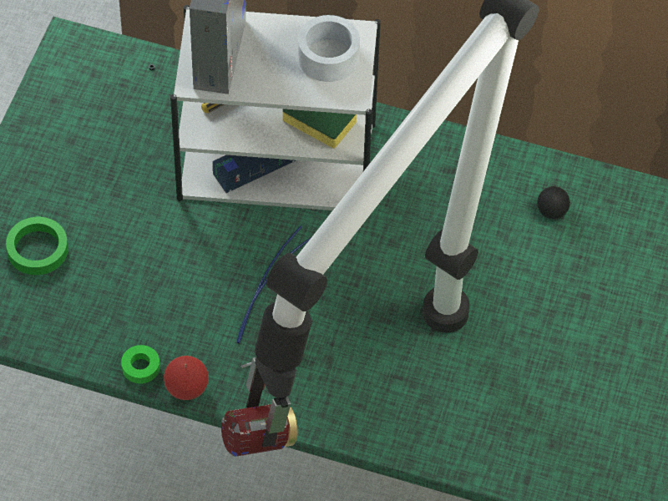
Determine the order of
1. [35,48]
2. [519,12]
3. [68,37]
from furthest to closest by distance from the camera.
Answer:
[35,48] → [68,37] → [519,12]

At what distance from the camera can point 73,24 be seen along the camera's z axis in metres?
4.554

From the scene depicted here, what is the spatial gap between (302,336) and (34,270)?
79.5 cm

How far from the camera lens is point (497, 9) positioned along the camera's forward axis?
3.639 metres

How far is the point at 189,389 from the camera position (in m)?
4.077

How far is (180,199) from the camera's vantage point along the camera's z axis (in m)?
4.338

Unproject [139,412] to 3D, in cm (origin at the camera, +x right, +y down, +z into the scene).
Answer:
(-39.7, 33.2, 513.0)

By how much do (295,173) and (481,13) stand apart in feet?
2.599

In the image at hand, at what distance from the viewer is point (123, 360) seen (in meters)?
4.142

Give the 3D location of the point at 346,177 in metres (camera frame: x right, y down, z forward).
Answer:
(0.021, -0.127, 4.364)

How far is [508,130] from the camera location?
4.958m

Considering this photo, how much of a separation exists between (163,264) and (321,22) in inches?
19.80

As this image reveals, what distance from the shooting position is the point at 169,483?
16.542ft

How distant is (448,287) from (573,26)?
75.2 cm

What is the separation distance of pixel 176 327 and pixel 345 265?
31.1 cm

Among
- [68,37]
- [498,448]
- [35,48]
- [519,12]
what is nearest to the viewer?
[519,12]

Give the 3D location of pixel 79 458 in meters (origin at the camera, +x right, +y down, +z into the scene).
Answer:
(-0.514, 0.421, 5.069)

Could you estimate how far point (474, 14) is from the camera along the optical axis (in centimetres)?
469.8

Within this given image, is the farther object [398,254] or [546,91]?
[546,91]

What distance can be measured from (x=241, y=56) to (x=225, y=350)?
1.605 ft

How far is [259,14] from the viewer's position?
4199 millimetres

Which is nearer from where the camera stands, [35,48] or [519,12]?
[519,12]
